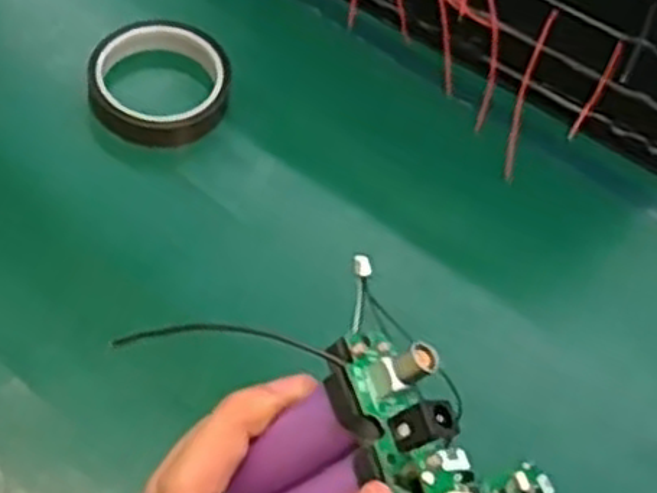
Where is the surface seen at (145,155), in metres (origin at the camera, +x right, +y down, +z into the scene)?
(-0.117, -0.058, 0.575)

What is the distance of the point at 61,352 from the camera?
489mm

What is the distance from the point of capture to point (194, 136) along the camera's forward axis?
597mm

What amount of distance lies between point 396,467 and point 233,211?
0.322 meters

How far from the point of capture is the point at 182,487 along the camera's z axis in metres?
0.281

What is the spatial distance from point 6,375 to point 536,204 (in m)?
0.364

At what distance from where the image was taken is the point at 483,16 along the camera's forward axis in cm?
62.3

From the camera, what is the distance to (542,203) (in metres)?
0.649

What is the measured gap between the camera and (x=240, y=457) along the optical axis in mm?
287

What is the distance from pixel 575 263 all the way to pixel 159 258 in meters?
0.282

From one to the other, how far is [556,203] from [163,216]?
10.56 inches

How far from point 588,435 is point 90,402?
28.9cm

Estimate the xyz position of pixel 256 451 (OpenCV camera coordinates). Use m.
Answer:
(-0.023, 0.063, 0.291)

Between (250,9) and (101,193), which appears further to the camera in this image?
(250,9)

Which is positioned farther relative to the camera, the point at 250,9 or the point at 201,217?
the point at 250,9

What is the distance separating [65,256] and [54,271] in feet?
0.037

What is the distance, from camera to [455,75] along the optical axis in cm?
64.7

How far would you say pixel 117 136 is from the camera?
57.7 cm

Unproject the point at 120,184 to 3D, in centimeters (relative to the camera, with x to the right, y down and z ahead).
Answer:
(-12.8, -3.8, 55.5)

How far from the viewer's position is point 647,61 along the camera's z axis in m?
0.610
